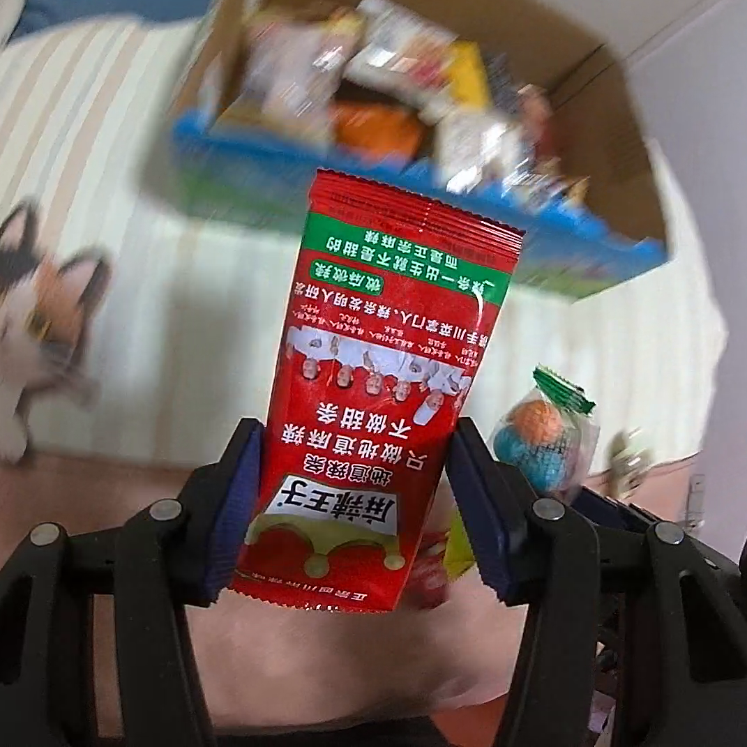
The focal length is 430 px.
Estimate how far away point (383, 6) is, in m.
0.290
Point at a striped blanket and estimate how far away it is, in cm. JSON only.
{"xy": [71, 176], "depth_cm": 23.4}
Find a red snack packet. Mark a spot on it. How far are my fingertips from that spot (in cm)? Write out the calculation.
Where the fingertips would meet: at (348, 428), depth ≈ 13.1 cm
Red snack packet: at (384, 392), depth ≈ 10.1 cm
Ahead = object depth − fingertip depth = 10.1 − 13.1 = -3.0 cm
Right of the fingertips ≈ 0.9 cm
Down from the fingertips ≈ -1.7 cm
Total distance = √(ahead² + right² + down²) = √((-3.0)² + 0.9² + (-1.7)²) = 3.6 cm
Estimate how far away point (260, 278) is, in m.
0.270
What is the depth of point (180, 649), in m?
0.043
